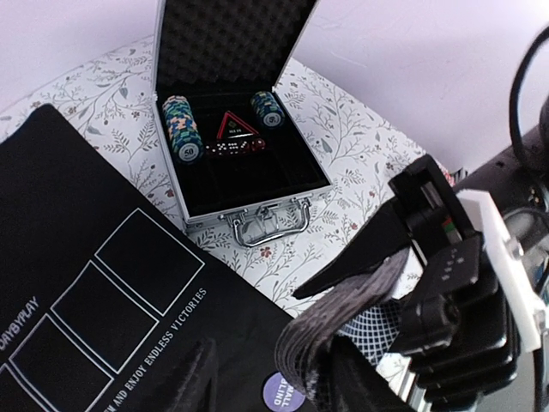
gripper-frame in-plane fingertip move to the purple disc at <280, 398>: 8mm to the right, then 201mm down.
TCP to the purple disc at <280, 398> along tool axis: 79mm.
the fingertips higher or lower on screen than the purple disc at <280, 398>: Higher.
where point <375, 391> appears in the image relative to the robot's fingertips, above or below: Below.
